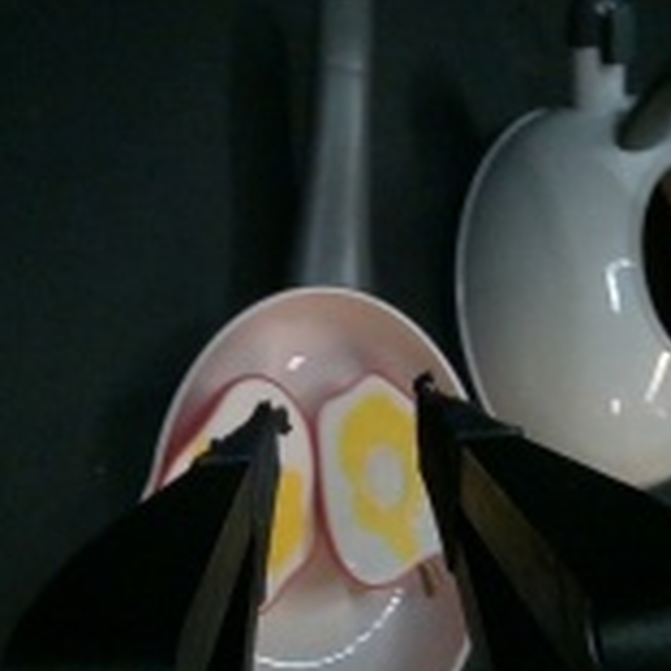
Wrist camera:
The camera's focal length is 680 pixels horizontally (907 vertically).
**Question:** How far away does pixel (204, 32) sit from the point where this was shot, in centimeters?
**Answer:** Approx. 32.6 cm.

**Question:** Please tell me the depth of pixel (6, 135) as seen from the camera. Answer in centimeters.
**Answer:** Approx. 29.7 cm.

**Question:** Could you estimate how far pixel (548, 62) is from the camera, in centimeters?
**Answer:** Approx. 38.0 cm.

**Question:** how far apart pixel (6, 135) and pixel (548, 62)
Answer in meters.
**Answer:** Approx. 0.284 m.

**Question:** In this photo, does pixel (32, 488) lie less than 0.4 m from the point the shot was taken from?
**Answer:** Yes.

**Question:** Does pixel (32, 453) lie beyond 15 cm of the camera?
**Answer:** Yes.

